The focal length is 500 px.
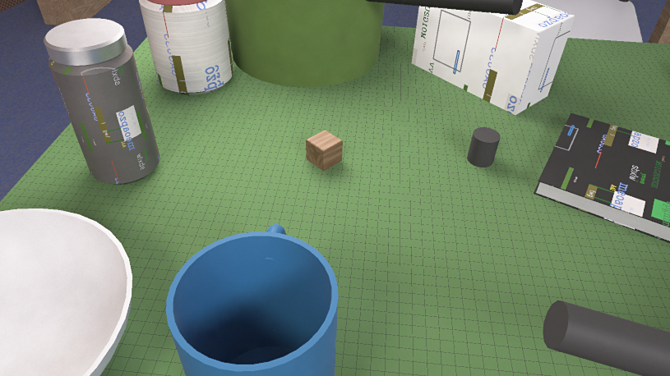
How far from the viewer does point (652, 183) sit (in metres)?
0.452

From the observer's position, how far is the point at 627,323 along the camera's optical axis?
0.217 meters

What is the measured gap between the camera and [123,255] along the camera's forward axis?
1.076 ft

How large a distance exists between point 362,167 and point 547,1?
3.924 ft

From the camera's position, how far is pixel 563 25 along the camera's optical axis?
1.714 feet

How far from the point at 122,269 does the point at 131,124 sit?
0.143m

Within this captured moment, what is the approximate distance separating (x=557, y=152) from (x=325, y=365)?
1.145 ft

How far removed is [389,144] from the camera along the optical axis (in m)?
0.515

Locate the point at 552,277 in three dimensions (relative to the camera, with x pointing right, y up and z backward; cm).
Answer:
(16.8, -6.9, -38.8)

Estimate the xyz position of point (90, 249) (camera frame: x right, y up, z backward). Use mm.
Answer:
(-175, -44, -358)

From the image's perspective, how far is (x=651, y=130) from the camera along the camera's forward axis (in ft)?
1.787

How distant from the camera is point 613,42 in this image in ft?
2.338

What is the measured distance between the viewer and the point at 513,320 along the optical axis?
0.358m

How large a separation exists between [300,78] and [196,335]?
380mm

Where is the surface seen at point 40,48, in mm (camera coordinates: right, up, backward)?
(-1239, 586, -2114)

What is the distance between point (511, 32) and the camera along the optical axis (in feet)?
1.709

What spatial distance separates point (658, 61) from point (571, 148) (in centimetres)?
30.0

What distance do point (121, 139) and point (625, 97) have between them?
557 mm
